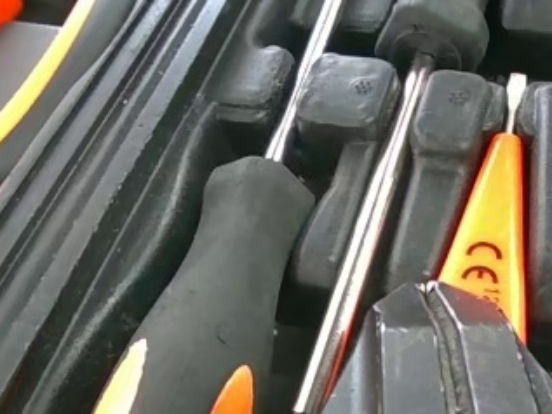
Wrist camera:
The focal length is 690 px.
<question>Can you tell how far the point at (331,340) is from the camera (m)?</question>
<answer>0.102 m.</answer>
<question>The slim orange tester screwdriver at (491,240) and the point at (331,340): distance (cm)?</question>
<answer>3.0 cm.</answer>
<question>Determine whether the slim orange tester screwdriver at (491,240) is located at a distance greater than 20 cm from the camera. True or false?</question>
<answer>False.</answer>
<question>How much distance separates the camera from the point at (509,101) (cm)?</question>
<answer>12.7 cm.</answer>
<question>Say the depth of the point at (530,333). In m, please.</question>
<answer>0.103 m.</answer>
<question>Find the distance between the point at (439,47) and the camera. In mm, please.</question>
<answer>137 mm.</answer>
